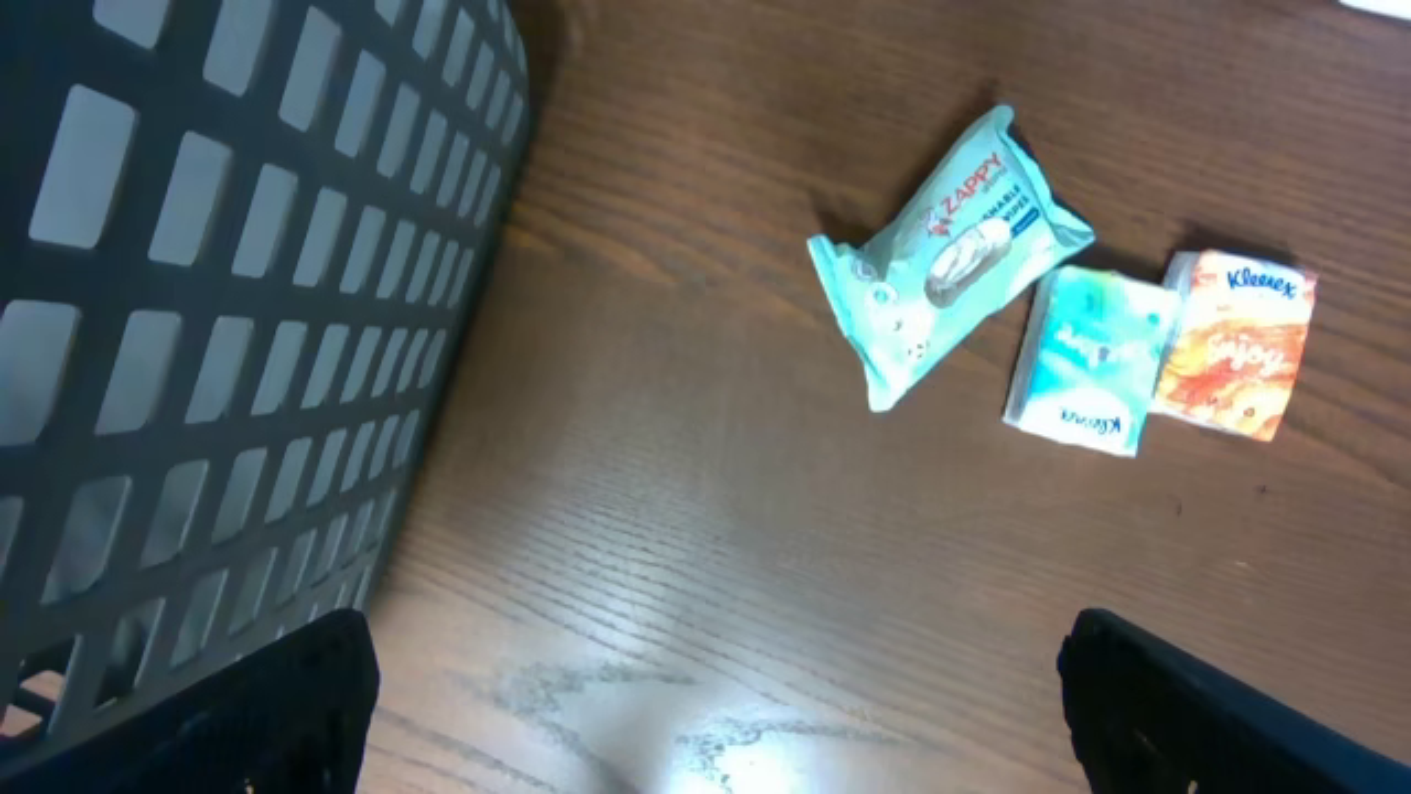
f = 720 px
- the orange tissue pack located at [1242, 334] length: 7.1 cm
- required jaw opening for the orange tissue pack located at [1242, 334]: 5.0 cm
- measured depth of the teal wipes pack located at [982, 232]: 29.6 cm
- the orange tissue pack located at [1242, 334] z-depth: 29.7 cm
